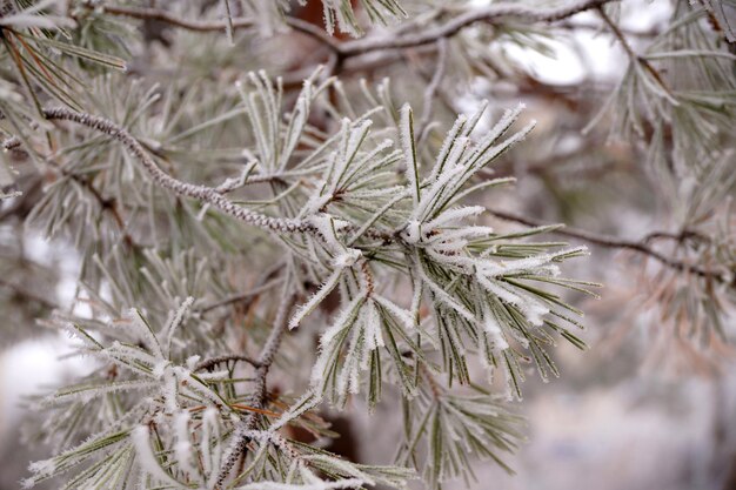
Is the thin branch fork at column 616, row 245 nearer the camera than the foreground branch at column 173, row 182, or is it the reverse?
foreground branch
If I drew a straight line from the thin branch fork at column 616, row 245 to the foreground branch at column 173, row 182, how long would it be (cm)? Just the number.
35.1
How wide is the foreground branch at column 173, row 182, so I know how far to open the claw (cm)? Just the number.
0.6
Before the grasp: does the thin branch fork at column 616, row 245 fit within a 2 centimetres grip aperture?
Yes.
